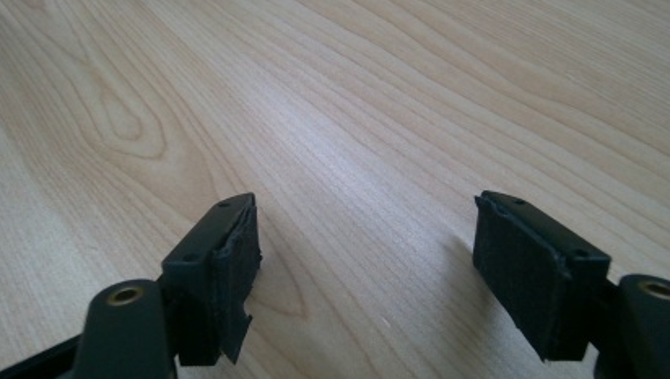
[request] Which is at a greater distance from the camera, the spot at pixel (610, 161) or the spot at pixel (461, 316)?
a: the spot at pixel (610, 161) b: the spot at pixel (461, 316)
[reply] a
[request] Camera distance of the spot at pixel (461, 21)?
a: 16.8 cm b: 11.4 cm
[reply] a
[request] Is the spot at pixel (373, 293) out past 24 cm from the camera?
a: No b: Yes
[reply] a
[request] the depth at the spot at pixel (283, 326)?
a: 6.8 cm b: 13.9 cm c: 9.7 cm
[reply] c
